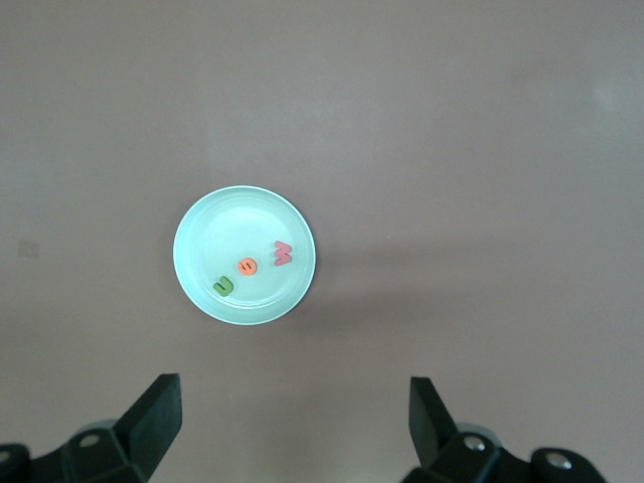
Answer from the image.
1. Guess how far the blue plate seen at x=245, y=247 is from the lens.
Approximately 562 mm.
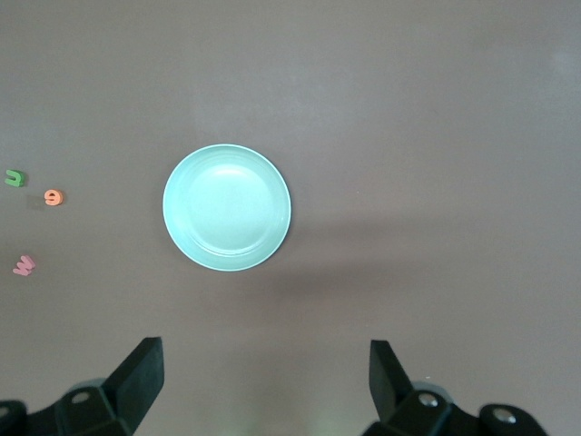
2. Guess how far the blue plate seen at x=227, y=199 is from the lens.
Approximately 560 mm.
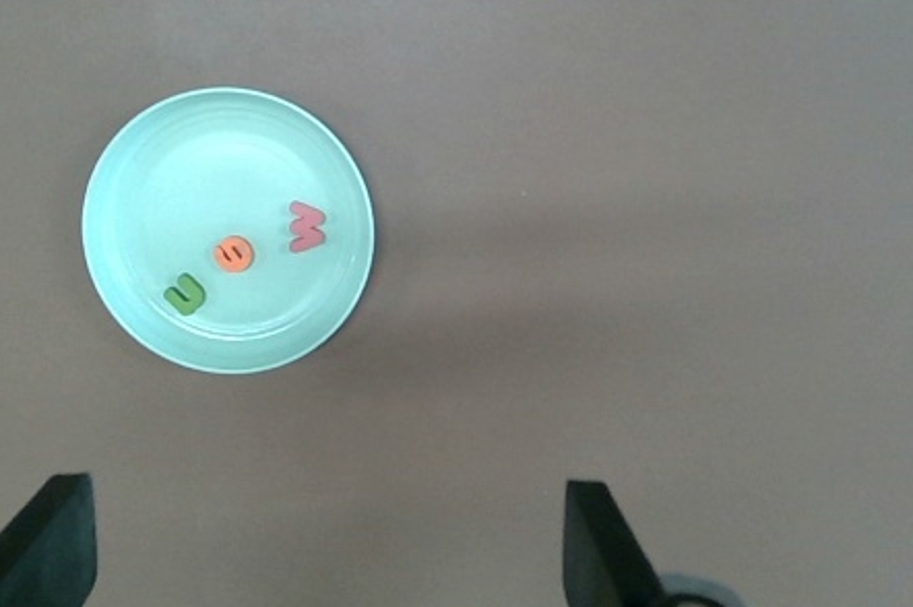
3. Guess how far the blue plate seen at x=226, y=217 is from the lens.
Approximately 563 mm.
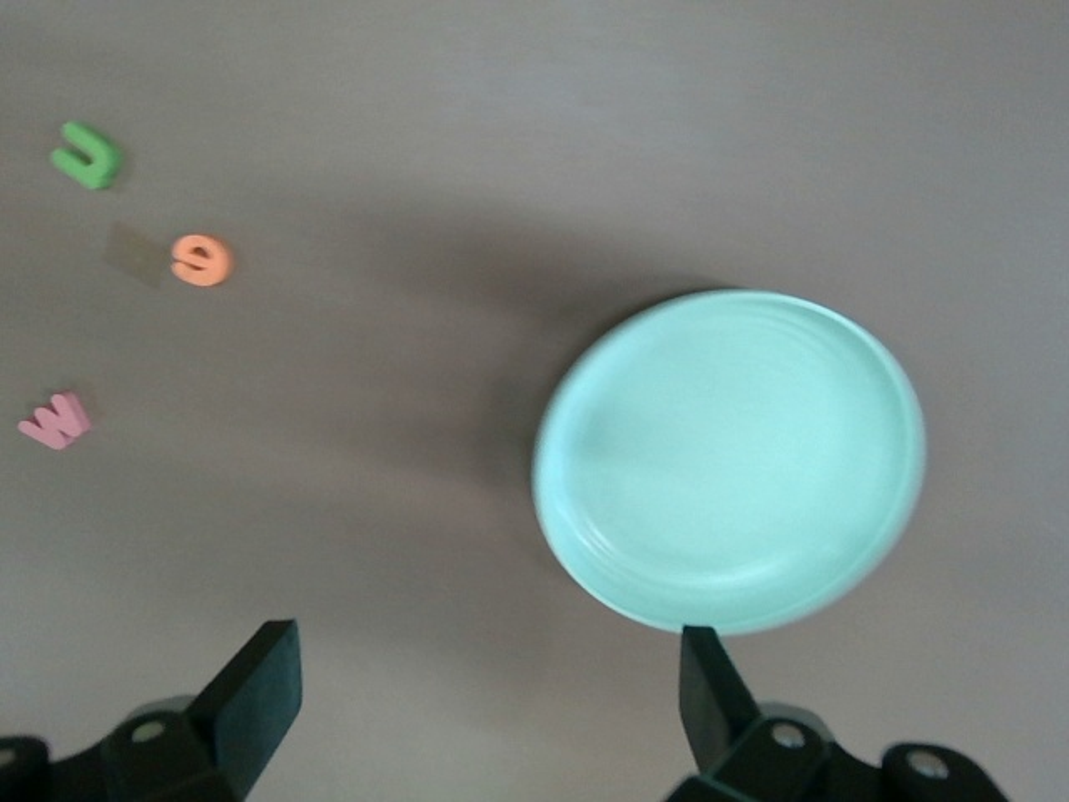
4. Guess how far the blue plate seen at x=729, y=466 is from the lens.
Approximately 355 mm.
